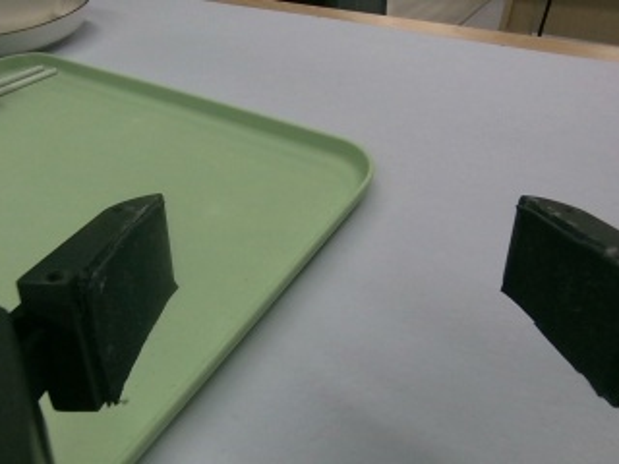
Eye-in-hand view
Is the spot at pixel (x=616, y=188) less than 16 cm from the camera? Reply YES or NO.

NO.

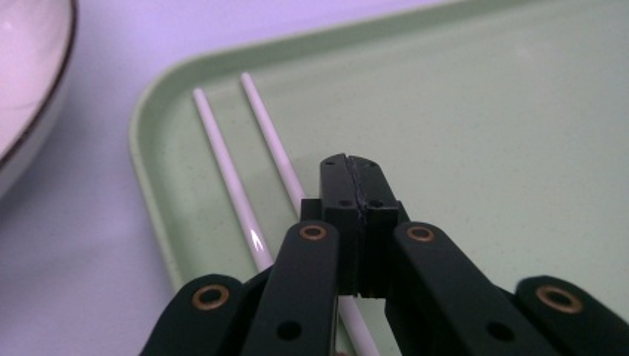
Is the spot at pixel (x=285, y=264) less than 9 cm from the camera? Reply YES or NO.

YES.

